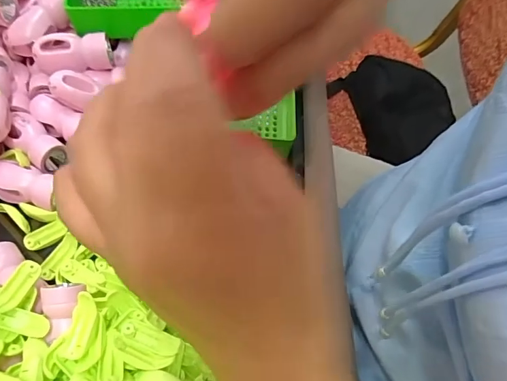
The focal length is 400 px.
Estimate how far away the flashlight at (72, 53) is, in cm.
36.3
